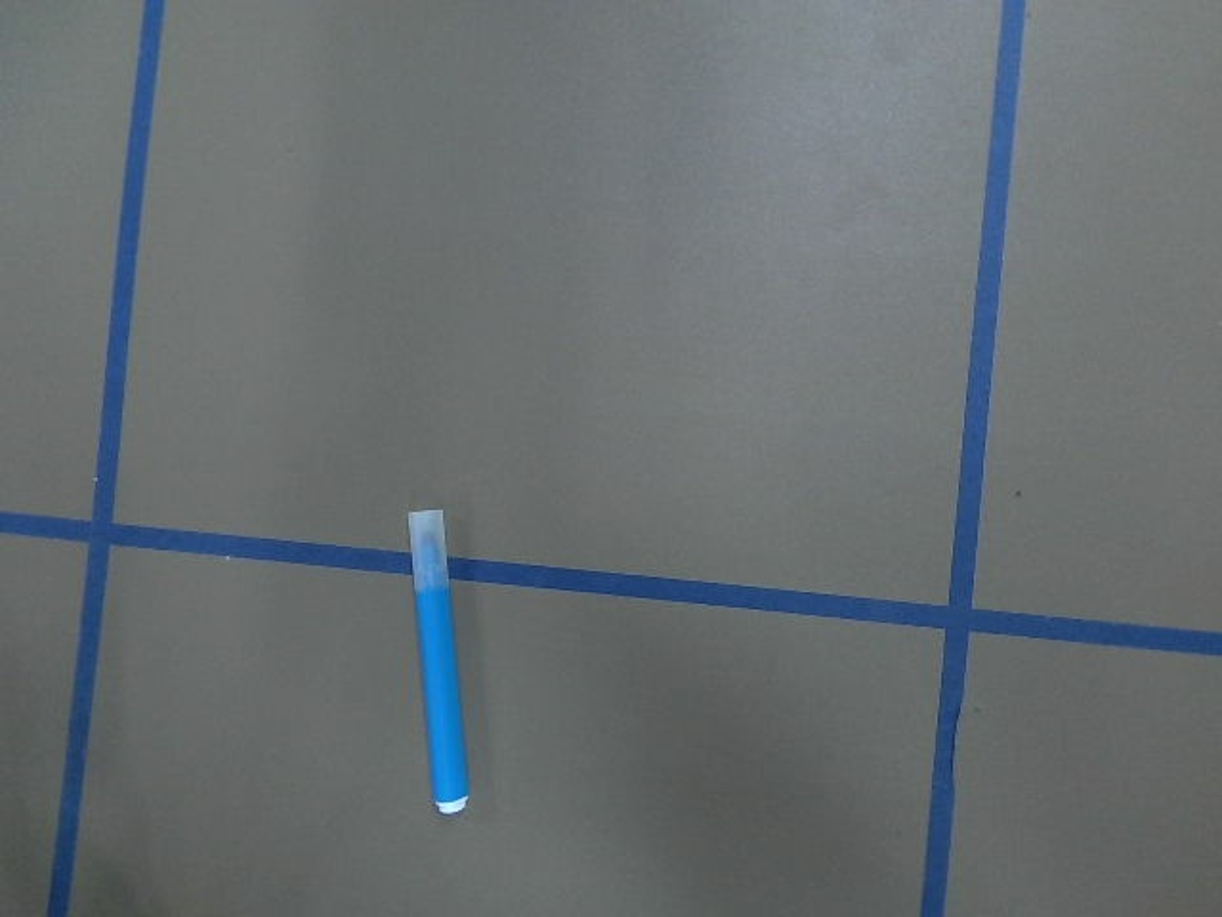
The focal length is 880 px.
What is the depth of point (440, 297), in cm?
40.6
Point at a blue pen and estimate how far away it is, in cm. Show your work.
Location: (426, 526)
Endpoints: (424, 510), (453, 813)
Apparent span = sqrt((453 - 424)**2 + (813 - 510)**2) = 304 px
Real span ~ 13.3 cm
Distance = focal length * real span / apparent span = 880 * 13.3 / 304 = 38.5 cm
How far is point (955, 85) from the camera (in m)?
0.394
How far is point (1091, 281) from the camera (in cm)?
38.7
